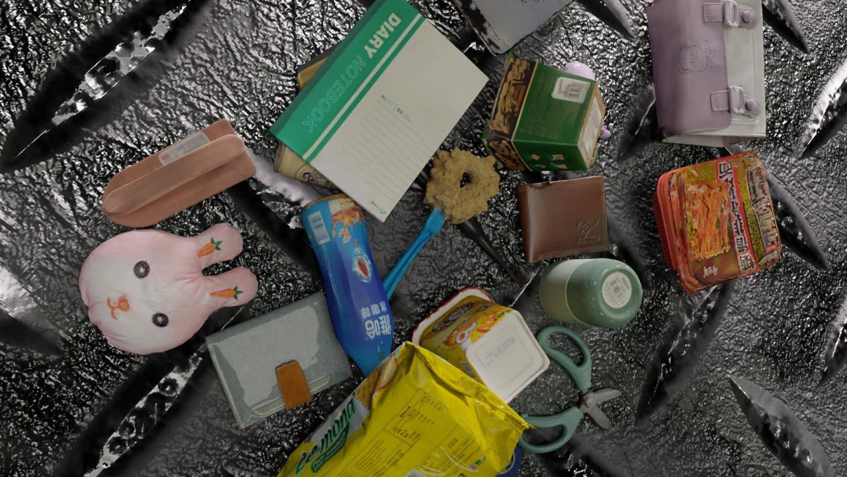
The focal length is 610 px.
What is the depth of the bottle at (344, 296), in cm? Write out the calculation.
Endpoints: (324, 197), (376, 367)
True size ≈ 18.9 cm
Size in pixels = √((376 - 324)² + (367 - 197)²) = 178 px
Distance = focal length · true size / size in pixels = 610 · 18.9 / 178 = 64.8 cm
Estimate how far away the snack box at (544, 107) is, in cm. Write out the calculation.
Endpoints: (493, 106), (598, 139)
True size ≈ 12.7 cm
Size in pixels = √((598 - 493)² + (139 - 106)²) = 110 px
Distance = focal length · true size / size in pixels = 610 · 12.7 / 110 = 70.4 cm
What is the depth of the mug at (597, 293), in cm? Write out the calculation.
Endpoints: (539, 283), (642, 298)
True size ≈ 12.8 cm
Size in pixels = √((642 - 539)² + (298 - 283)²) = 104 px
Distance = focal length · true size / size in pixels = 610 · 12.8 / 104 = 75.1 cm
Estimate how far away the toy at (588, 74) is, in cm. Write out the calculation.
Endpoints: (571, 61), (610, 135)
True size ≈ 10.9 cm
Size in pixels = √((610 - 571)² + (135 - 61)²) = 84 px
Distance = focal length · true size / size in pixels = 610 · 10.9 / 84 = 79.2 cm
